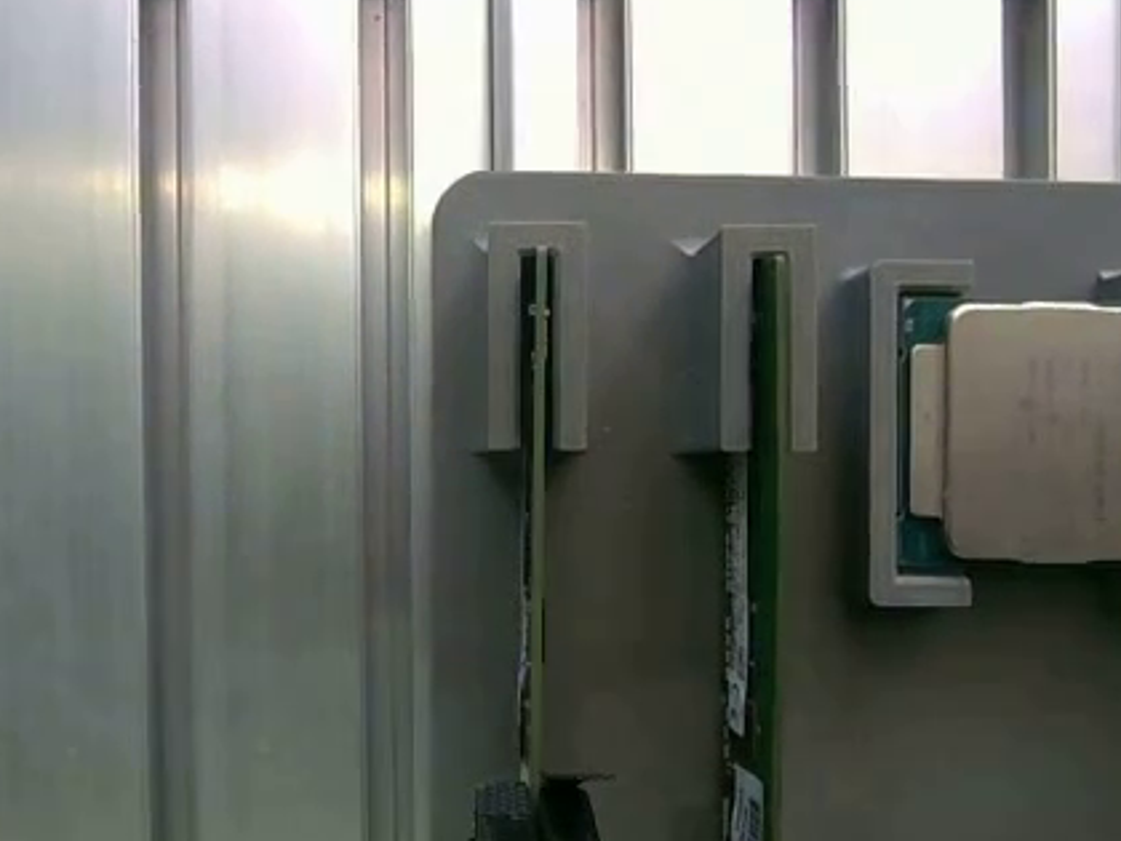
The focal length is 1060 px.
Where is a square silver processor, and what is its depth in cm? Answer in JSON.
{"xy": [1055, 417], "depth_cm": 17.3}
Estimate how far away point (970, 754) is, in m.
0.187
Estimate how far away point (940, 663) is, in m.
0.187
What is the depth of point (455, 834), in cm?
18.9
